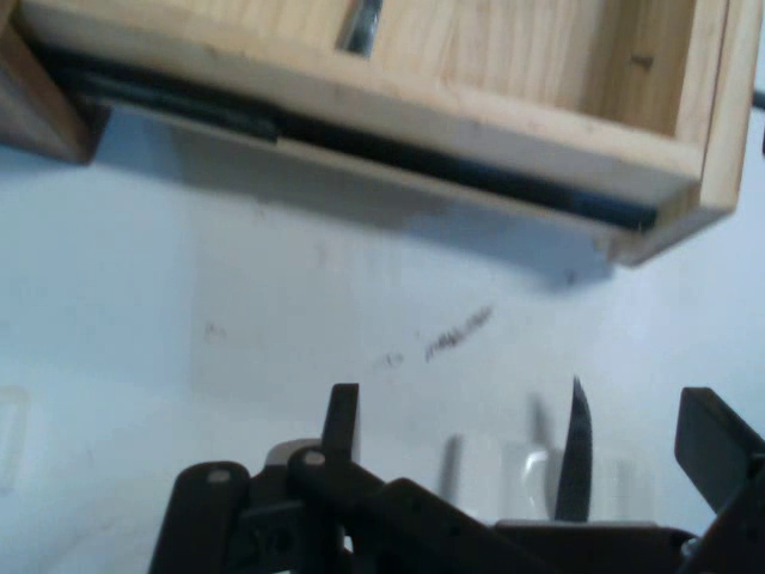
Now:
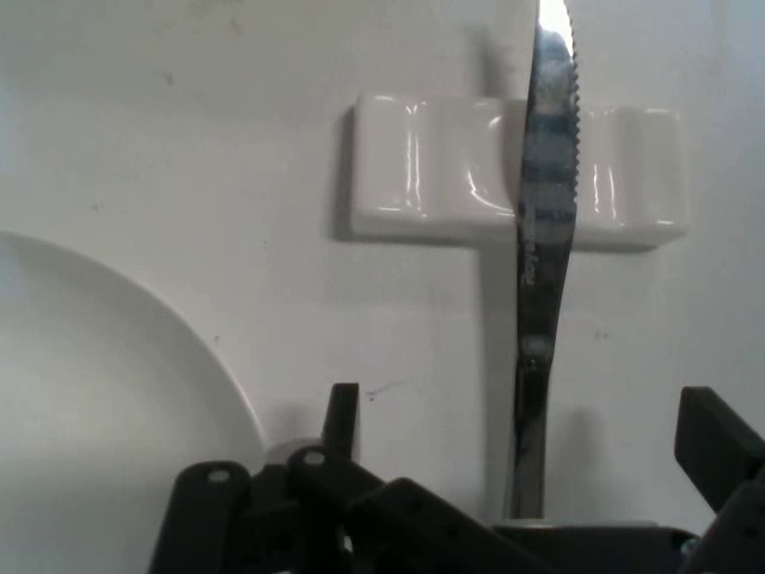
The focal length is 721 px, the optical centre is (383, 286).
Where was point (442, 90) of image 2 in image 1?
[510, 432]
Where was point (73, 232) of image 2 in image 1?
hidden
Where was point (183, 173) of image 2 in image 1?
hidden
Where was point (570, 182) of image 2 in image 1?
[586, 510]
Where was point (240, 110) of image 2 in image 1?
[388, 435]
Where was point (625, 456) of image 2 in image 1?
out of view
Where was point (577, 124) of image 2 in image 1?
[592, 469]
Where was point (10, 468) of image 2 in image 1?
out of view
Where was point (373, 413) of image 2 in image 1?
out of view
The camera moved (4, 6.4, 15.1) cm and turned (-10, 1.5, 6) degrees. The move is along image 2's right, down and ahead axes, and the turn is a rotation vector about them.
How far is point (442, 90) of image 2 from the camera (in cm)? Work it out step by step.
In image 1: (510, 432)
Lens distortion: small
Corrected for the turn = (510, 432) rotated by (10, -1.5, -6) degrees = (496, 291)
Parallax in y = 291 - 90 = 201 px
Pixels from centre = 291 - 286 = 5 px
Depth = (focal length * move down - pixels from centre * move ahead) / parallax = (721 * 6.4 - 5 * 15.1) / 201 = (4614.4 - 75.5) / 201 = 4538.9 / 201 = 22.6 cm
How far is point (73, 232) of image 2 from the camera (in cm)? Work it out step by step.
In image 1: hidden, so can't triangulate
Depth ≈ 21.2 cm
